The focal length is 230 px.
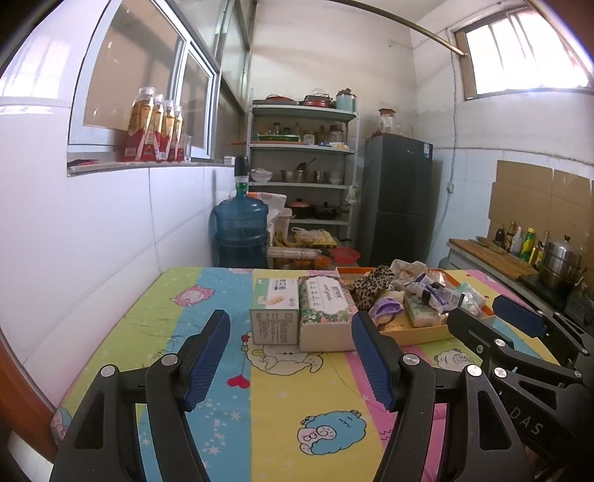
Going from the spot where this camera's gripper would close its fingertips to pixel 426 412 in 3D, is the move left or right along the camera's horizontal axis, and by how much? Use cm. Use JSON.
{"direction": "right", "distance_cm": 4.0}

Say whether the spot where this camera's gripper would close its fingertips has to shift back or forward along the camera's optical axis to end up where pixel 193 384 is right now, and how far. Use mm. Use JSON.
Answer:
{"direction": "back", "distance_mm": 63}

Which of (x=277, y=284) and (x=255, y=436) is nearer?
(x=255, y=436)

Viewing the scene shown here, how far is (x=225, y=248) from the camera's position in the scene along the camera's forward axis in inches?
42.69

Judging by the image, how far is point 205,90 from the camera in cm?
97.3

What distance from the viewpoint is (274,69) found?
1860mm

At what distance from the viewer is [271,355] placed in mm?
293

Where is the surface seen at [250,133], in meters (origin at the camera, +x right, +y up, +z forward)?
(-0.373, 1.047, 1.777)

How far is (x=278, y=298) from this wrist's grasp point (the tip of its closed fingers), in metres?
0.183

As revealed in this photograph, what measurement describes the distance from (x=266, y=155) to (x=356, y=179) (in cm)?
98.3

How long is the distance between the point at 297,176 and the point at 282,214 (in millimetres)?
722

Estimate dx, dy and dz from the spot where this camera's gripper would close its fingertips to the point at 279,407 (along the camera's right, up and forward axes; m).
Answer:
(-0.015, -0.136, 0.084)

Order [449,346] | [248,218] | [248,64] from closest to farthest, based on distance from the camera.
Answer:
[449,346] → [248,218] → [248,64]

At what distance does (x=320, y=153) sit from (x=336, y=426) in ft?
7.768

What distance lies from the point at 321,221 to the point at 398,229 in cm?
75.2

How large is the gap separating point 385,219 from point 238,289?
6.016 ft

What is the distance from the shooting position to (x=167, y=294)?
0.419 meters

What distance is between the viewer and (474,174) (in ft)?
4.658

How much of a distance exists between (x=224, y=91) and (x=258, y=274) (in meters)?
1.523

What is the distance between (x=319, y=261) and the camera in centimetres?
115.0

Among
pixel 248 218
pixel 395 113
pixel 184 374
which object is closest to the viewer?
pixel 184 374

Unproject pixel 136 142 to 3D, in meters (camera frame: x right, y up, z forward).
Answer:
(-0.346, 0.247, 0.374)

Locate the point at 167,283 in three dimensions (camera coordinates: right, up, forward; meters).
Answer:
(-0.282, -0.066, 0.462)

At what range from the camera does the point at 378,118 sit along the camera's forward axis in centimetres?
211.0

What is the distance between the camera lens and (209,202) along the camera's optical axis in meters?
0.975

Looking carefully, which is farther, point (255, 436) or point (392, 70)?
point (392, 70)

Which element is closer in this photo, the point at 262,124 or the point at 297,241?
the point at 297,241
